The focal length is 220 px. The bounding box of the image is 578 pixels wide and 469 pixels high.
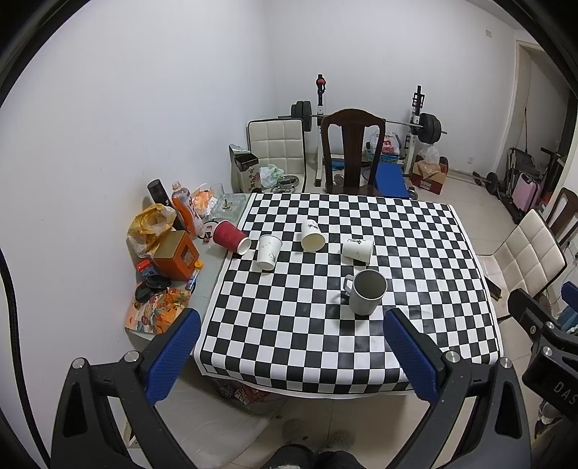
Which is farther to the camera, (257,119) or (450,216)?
(257,119)

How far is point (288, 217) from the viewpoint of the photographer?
0.784 metres

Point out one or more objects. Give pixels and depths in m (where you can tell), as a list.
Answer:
- grey-white mug (365, 291)
- dark wooden chair (352, 151): 1.283 m
- checkered table (289, 316): 0.533 m
- red paper cup (230, 237): 0.657 m
- orange box (176, 255): 0.567 m

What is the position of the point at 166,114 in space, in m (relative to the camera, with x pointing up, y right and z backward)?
(0.469, -0.454, -0.615)

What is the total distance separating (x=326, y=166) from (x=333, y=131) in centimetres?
116.8

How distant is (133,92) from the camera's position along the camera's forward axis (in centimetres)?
42.9

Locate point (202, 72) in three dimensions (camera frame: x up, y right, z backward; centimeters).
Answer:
(78.3, -40.9, -73.4)

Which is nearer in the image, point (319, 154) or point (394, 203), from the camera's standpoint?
point (394, 203)

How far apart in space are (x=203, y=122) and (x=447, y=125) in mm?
2517

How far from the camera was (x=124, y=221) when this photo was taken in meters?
0.527

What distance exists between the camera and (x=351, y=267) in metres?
0.618

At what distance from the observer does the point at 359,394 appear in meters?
0.430

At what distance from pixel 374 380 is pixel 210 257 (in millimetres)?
595

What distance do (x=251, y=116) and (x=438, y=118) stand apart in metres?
2.018

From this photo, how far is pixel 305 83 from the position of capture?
5.880ft

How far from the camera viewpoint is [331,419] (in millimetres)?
836

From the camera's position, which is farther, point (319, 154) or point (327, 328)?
point (319, 154)

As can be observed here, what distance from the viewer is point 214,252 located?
2.320 feet
